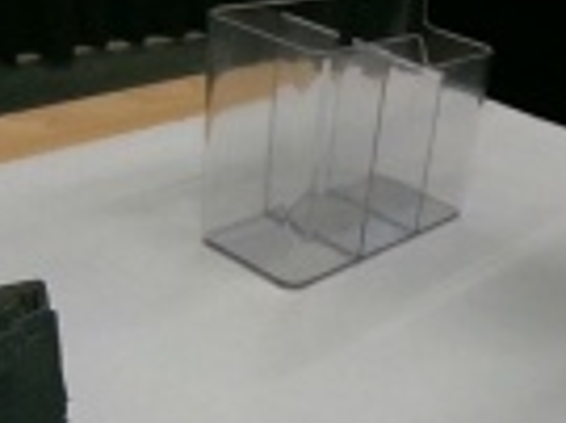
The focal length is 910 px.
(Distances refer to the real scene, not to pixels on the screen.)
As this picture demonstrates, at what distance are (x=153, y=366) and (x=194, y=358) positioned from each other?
0.01m

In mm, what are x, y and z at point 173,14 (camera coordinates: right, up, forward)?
(-302, 565, 2778)

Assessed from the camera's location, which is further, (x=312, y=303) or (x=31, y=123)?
(x=31, y=123)

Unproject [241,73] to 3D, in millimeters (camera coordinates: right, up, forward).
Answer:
(-15, 53, 367)

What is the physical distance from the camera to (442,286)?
1.301ft

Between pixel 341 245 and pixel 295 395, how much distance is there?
0.09 metres

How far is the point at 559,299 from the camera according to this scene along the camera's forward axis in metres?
0.39

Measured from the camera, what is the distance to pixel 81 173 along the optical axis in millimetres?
468

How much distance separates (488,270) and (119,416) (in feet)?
0.62

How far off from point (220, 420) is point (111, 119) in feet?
1.05

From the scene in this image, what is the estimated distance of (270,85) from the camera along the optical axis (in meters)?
0.36

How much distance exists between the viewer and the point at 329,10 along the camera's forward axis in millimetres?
419

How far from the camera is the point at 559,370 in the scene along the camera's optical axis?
1.122ft

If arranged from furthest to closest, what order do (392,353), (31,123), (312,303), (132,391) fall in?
(31,123) → (312,303) → (392,353) → (132,391)

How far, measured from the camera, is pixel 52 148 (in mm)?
538

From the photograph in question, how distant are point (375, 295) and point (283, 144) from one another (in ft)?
0.25

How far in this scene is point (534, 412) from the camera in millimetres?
317

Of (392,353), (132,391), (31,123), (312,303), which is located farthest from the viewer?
(31,123)

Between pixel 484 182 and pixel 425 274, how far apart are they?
120mm

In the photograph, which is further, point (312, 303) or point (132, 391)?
point (312, 303)

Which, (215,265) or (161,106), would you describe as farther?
(161,106)

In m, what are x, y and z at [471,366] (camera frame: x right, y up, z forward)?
(0.073, -0.060, 0.342)

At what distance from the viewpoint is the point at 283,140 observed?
0.37 metres
